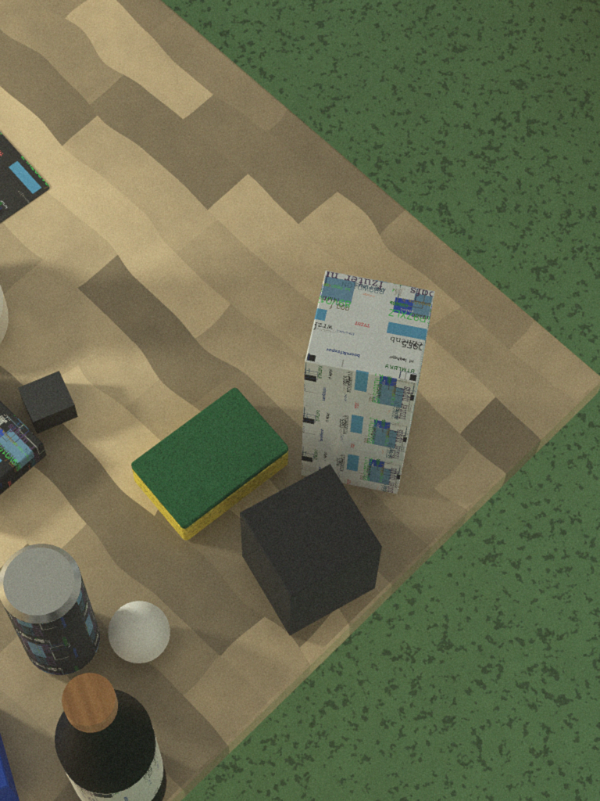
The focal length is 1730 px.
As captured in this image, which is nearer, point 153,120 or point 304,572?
point 304,572

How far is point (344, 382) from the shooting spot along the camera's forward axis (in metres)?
1.110

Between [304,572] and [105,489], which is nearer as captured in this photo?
[304,572]

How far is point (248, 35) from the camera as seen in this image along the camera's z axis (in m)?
2.480

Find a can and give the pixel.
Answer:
(50,608)

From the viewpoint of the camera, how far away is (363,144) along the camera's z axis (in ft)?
7.901

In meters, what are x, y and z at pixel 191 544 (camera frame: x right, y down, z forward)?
(-0.078, 0.103, 1.251)

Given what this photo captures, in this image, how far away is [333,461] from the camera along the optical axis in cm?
123.5

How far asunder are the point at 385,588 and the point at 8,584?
28.5cm

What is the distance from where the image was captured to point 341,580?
1.172 meters

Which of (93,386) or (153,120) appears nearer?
(93,386)

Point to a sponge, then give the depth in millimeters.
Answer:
[210, 463], 1242 millimeters

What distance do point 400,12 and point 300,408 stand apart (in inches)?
52.68

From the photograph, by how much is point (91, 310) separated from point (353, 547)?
1.013ft

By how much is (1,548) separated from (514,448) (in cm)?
38.2

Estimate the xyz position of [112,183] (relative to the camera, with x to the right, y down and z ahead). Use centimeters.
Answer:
(-14.9, -17.2, 137.2)

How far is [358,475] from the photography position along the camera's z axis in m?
1.251

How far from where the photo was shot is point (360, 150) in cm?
240.4

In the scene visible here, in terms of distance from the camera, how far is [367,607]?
4.050 feet
